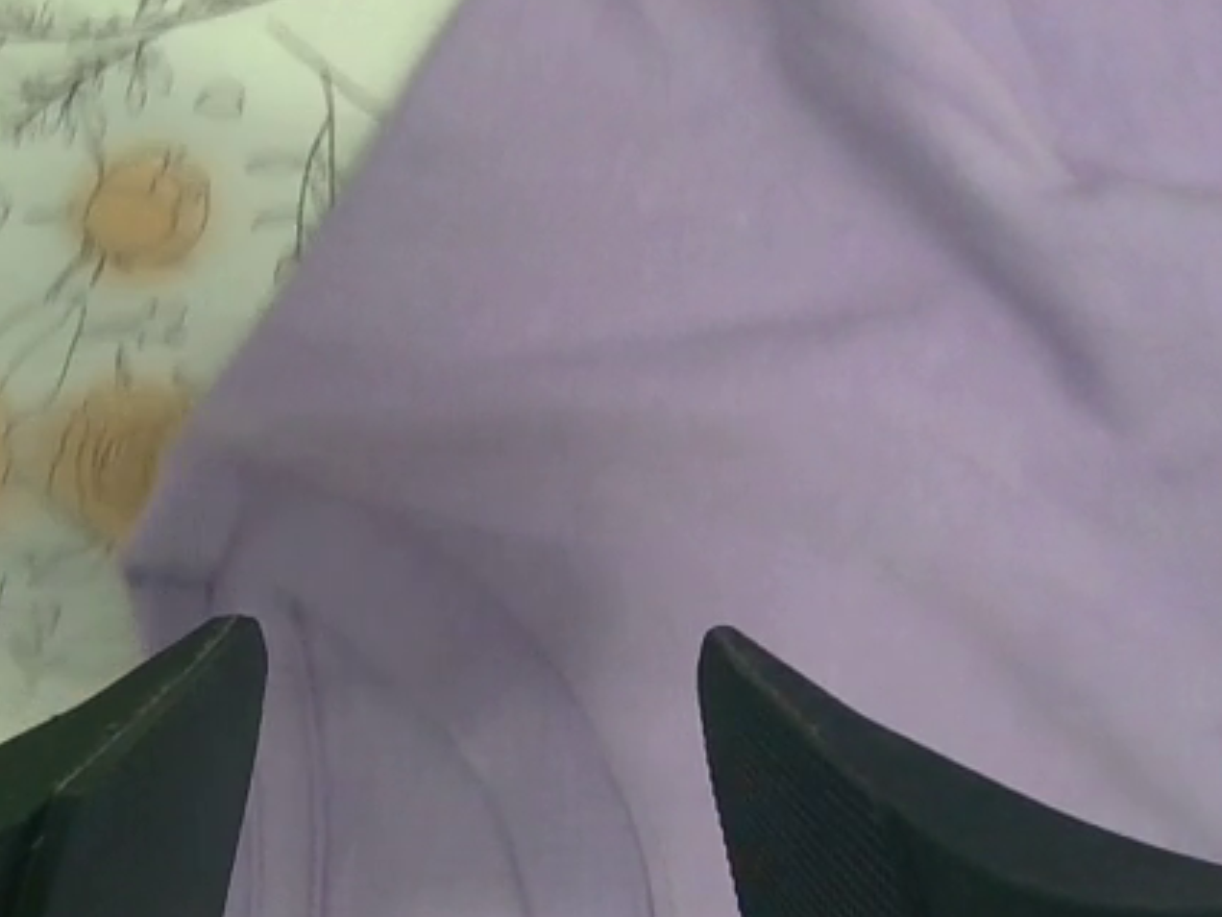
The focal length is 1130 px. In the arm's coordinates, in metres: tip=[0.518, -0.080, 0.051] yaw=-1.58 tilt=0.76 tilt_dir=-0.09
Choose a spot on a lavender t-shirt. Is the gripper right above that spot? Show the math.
Lavender t-shirt: at (880, 249)
Going straight down, the gripper lands at: (458, 599)
Offset right in the image ≈ 0.065 m
Offset up in the image ≈ 0.057 m
Image right, in the arm's axes = (cos(yaw), sin(yaw)) = (cos(-1.58), sin(-1.58)) = (-0.009, -1.000)
Image up, in the arm's axes = (-sin(yaw), cos(yaw)) = (1.000, -0.009)
Move = offset right × image right + offset up × image up = 0.065 × (-0.009, -1.000) + 0.057 × (1.000, -0.009) = (0.056, -0.066) m
Target = tip + move = (0.518, -0.080) + (0.056, -0.066) = (0.574, -0.146) m
Distance to move = √(0.056² + (-0.066)²) = 0.087 m
Lined up (within 0.02 m)? 0.087 ≥ 0.02, so no
